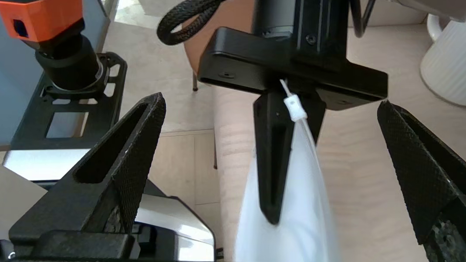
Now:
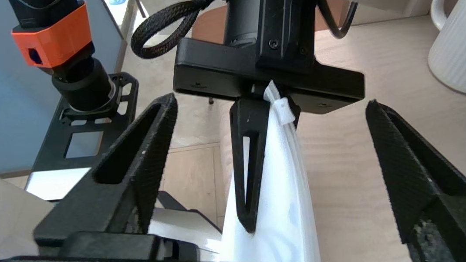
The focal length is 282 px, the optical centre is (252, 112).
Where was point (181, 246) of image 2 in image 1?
[159, 232]
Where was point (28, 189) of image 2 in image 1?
[5, 168]
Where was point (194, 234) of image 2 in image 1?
[173, 221]
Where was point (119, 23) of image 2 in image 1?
out of view
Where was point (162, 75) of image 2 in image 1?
[145, 57]
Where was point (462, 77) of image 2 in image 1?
[452, 87]
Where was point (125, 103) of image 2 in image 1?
[112, 85]
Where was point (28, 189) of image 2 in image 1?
[4, 168]
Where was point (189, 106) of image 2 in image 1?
[172, 91]
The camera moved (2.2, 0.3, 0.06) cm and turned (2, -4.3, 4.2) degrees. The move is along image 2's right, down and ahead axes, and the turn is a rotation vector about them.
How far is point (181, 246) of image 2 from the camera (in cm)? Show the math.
Same point in image 1: (159, 232)
Lens distortion: small
With the camera's turn undone = (159, 232) rotated by (-2, 4.3, -4.2) degrees = (190, 247)
Shift in x = 190 - 181 = 9 px, too small to triangulate
Estimated depth: about 73.8 cm
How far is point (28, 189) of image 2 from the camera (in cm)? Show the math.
Same point in image 1: (4, 168)
Lens distortion: too large to triangulate
Estimated depth: about 44.0 cm
